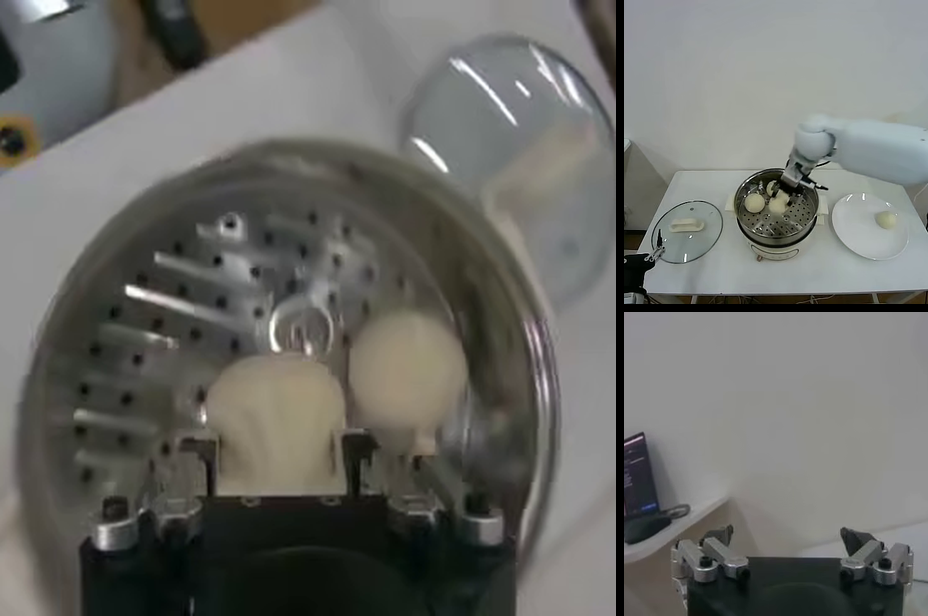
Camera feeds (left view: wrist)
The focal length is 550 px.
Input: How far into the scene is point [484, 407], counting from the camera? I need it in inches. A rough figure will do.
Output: 15
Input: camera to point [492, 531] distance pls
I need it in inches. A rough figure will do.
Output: 6
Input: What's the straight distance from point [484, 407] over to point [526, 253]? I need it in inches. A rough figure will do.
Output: 11
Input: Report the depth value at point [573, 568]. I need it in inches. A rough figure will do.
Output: 24
